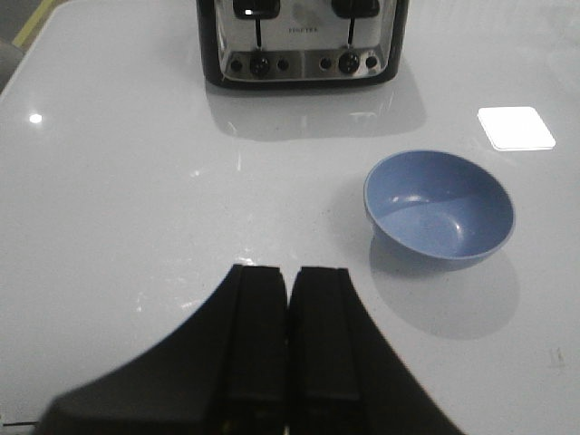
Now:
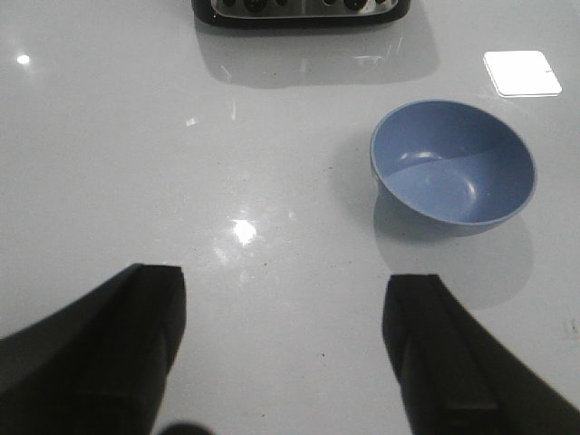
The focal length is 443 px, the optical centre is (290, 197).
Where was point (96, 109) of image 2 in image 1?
[114, 160]
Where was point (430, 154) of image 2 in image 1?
[420, 198]
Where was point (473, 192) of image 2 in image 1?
[460, 231]
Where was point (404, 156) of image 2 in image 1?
[395, 199]
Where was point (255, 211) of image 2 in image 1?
[259, 250]
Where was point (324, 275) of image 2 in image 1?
hidden
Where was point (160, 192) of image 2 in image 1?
[172, 234]
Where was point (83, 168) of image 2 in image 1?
[102, 212]
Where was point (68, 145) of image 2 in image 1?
[88, 192]
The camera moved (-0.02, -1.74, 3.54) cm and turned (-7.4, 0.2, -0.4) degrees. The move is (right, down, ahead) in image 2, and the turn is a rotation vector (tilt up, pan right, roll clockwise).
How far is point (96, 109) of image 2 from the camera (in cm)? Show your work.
Same point in image 1: (114, 160)
Lens distortion: small
Corrected for the turn = (114, 160) rotated by (7.4, -0.2, 0.4) degrees = (109, 100)
Disparity in x = 109 - 96 = 13 px
Pixels from centre = 109 - 290 = -181 px
Depth = (focal length * move right - pixels from centre * move ahead) / disparity = (443 * (-0.02) - (-181) * 3.54) / 13 = (-8.86 - (-640.74)) / 13 = 631.88 / 13 = 48.6 cm
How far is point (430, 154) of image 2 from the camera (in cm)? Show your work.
Same point in image 1: (420, 198)
Lens distortion: small
Corrected for the turn = (420, 198) rotated by (7.4, -0.2, 0.4) degrees = (420, 141)
Disparity in y = 141 - 154 = -13 px
Pixels from centre = 141 - 197 = -56 px
Depth = (focal length * move down - pixels from centre * move ahead) / disparity = (443 * (-1.74) - (-56) * 3.54) / (-13) = (-770.82 - (-198.24)) / (-13) = -572.58 / (-13) = 44.0 cm
